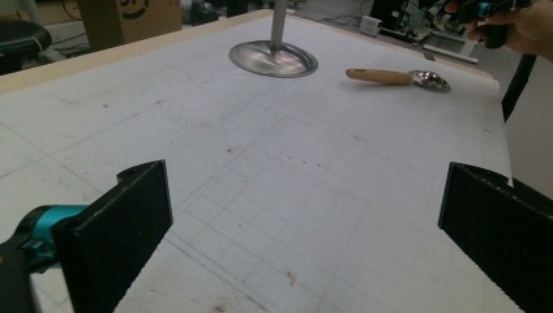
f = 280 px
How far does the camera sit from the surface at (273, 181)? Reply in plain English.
The camera is separated from the surface at (273, 181) by 10.0 inches.

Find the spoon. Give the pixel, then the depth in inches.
(381, 76), 17.0 inches

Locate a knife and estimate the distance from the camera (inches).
This image doesn't seem to have a knife in it.

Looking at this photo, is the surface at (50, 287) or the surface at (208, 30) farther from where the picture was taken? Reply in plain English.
As for the surface at (50, 287) and the surface at (208, 30), the farther away is the surface at (208, 30).

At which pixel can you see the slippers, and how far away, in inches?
The camera can't see the slippers from here.

